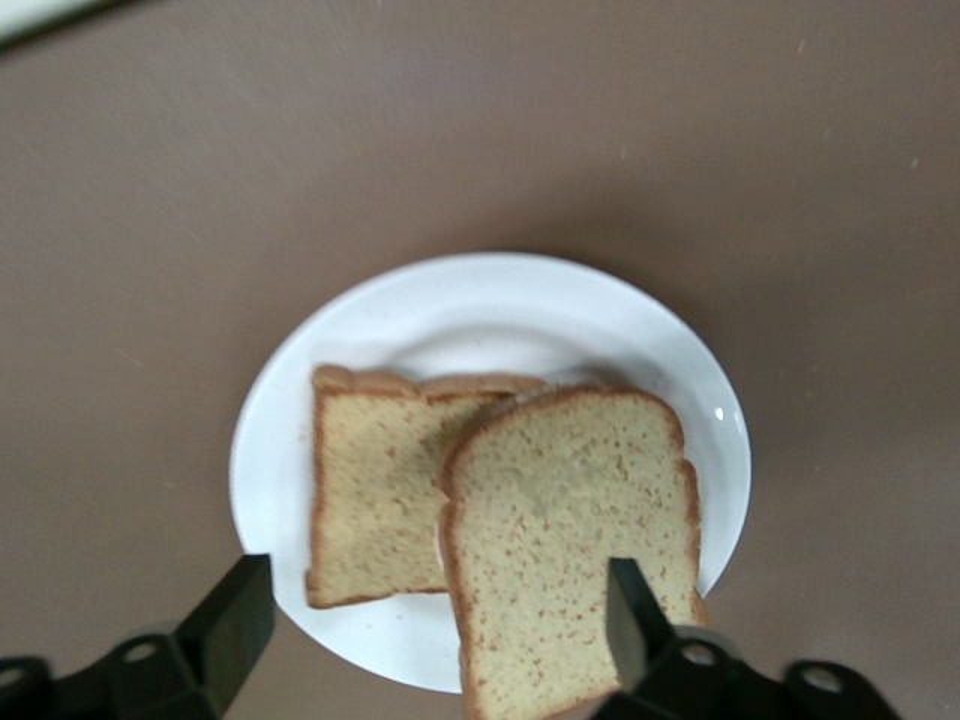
<question>how far ahead of the gripper tips is the white plate @ x=555, y=318 along its axis
Answer in centimeters.</question>
<answer>7.8</answer>
<question>In the wrist camera image, what side-to-side and up-down translation aligns the tool tip with the bread slice @ x=572, y=479? Answer in centimeters. Count right and up as positive.</question>
<answer>4.7, 0.5</answer>
<question>From the camera's perspective on the wrist, up or down to point at the white plate @ x=555, y=318?</question>
<answer>up</answer>
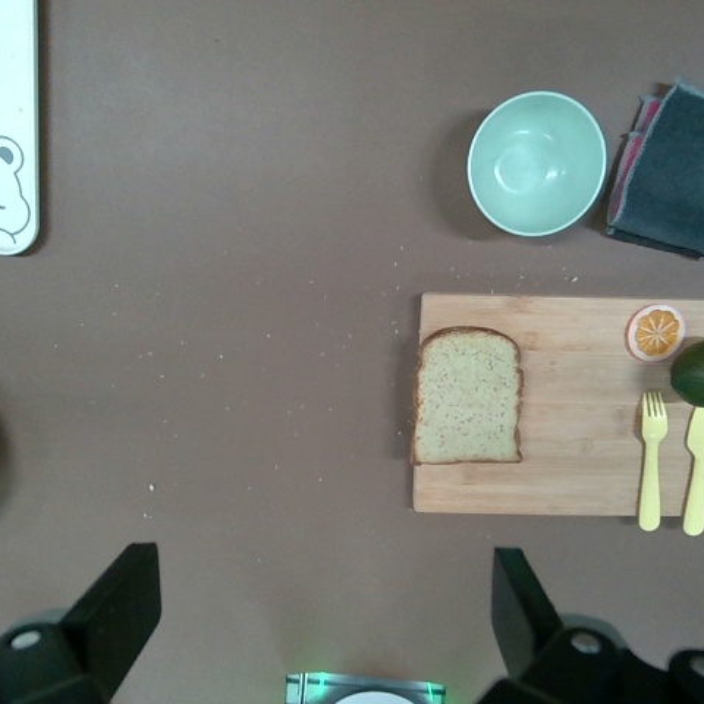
<question>how far ahead of the gripper tips is the bread slice @ x=468, y=385 along its axis
Answer in centimeters.</question>
<answer>40.3</answer>
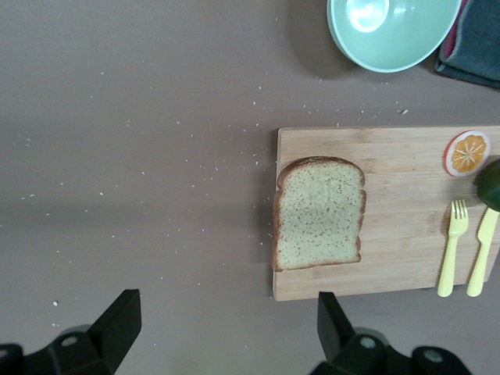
<question>how far ahead of the gripper tips is the wooden cutting board @ x=410, y=191 along its axis
Answer in centimeters.</question>
<answer>21.8</answer>
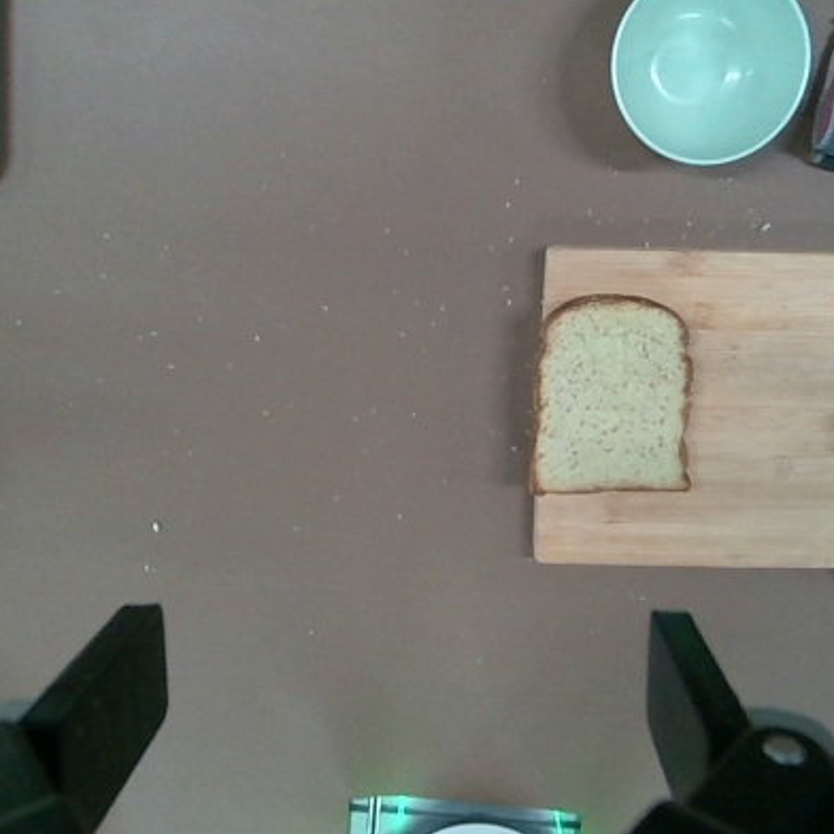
<question>how far ahead of the gripper tips is the bread slice @ x=613, y=375 along its axis
Answer in centimeters.</question>
<answer>40.8</answer>
